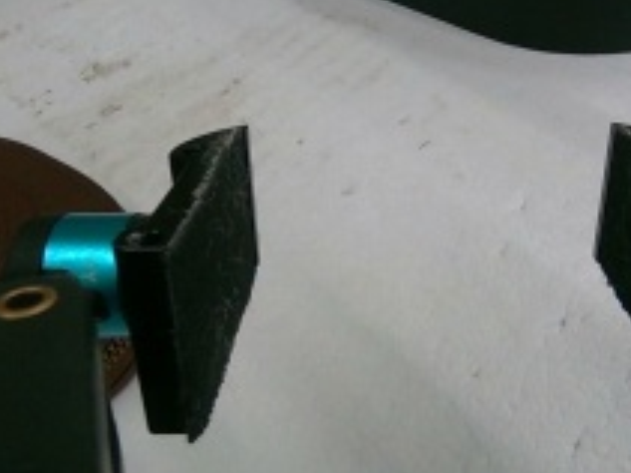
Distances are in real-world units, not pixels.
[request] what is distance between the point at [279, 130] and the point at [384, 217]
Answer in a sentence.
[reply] The straight-line distance between the point at [279, 130] and the point at [384, 217] is 60 mm.
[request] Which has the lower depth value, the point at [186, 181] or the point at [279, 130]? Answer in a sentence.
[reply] Out of the point at [186, 181] and the point at [279, 130], closest to the camera is the point at [186, 181].
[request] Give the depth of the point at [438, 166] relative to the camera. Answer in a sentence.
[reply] The camera sees the point at [438, 166] at a depth of 213 mm.
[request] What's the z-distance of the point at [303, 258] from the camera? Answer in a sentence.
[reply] The range from the camera to the point at [303, 258] is 198 mm.
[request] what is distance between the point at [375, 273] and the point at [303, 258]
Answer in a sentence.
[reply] The real-world distance between the point at [375, 273] and the point at [303, 258] is approximately 23 mm.
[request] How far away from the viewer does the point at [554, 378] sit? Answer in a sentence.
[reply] The point at [554, 378] lies at roughly 159 mm from the camera.
